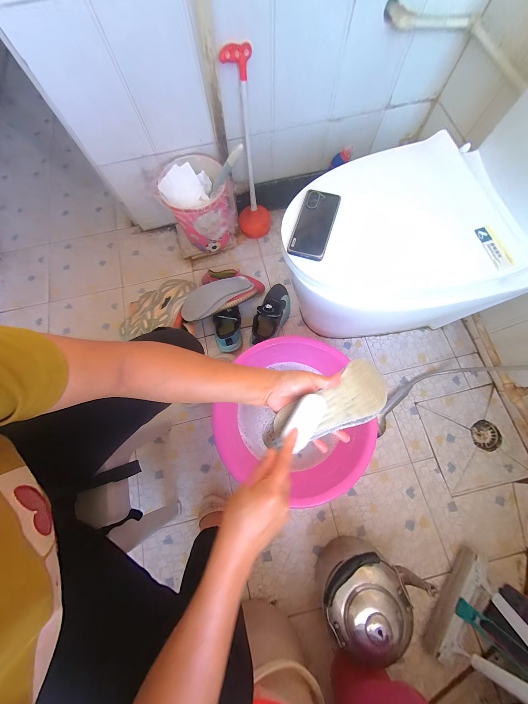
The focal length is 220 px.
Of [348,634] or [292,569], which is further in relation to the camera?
[292,569]

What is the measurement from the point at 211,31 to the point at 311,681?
142.9 cm

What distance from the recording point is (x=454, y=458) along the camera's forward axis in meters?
0.752

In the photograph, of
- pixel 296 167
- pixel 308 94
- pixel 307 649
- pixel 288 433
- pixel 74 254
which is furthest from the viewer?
pixel 74 254

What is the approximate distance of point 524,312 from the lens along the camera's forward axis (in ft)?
2.213

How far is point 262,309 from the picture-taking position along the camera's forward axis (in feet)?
2.535

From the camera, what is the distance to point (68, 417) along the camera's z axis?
36.7 centimetres

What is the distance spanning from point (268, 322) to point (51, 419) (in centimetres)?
64.9

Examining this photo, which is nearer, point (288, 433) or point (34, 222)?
point (288, 433)

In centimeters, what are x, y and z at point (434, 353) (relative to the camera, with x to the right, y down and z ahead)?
(65.0, 0.5, 85.2)

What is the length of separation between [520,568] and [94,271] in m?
1.845

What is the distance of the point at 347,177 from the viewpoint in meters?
0.536

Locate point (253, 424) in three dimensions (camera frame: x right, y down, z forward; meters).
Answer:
(-0.034, 0.240, 0.736)

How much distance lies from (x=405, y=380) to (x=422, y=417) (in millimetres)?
135

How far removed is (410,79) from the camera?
0.703m

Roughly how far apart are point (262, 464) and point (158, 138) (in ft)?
4.791

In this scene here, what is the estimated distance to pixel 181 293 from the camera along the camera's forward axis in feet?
2.518

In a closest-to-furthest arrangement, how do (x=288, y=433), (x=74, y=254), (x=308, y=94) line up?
(x=288, y=433)
(x=308, y=94)
(x=74, y=254)

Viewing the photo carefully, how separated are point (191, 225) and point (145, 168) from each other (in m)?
0.236

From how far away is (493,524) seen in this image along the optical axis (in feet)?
2.282

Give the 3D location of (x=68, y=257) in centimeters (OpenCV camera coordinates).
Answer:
(-88.7, -42.9, 101.6)

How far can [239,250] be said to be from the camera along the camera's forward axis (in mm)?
971
